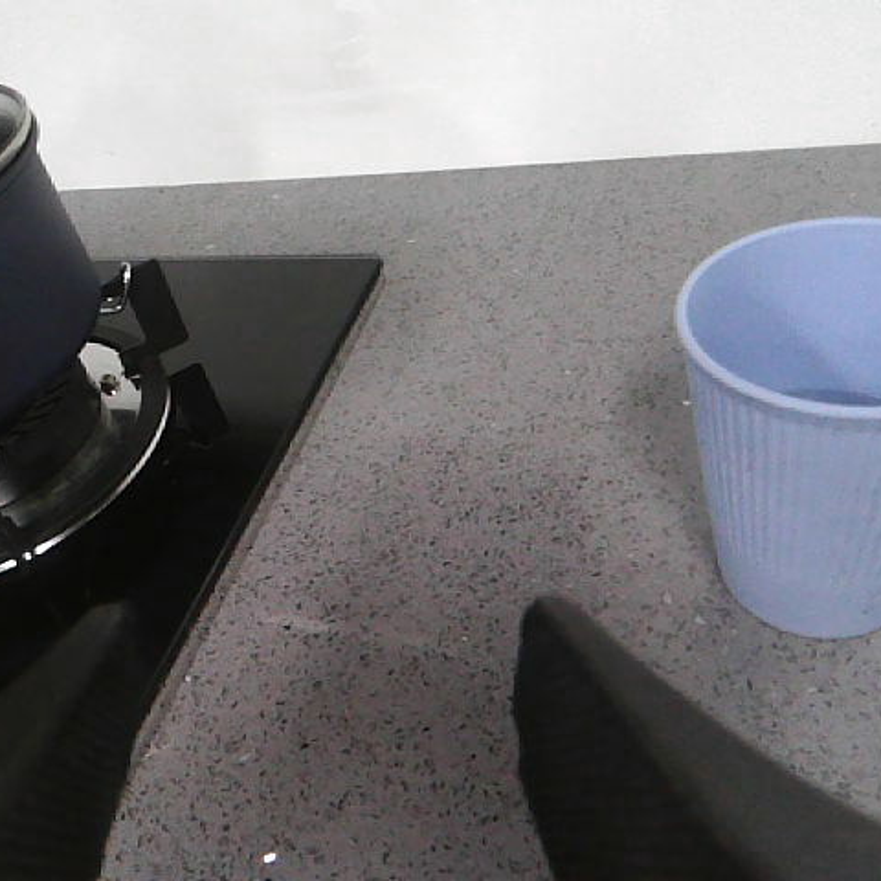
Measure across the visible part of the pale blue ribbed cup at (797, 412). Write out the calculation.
Actual span ≈ 12.2 cm
Edges: (797, 223), (797, 632)
Span in pixels = 632 - 223 = 409 px
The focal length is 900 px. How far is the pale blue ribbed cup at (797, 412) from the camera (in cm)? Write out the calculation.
Distance = focal length · actual span / span in pixels = 900 · 12.2 / 409 = 26.8 cm
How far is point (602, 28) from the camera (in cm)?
47.4
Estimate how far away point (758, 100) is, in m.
0.475
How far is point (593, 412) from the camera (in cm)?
37.7
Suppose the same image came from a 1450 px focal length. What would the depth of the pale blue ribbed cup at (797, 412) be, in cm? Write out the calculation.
Distance = focal length · actual span / span in pixels = 1450 · 12.2 / 409 = 43.3 cm
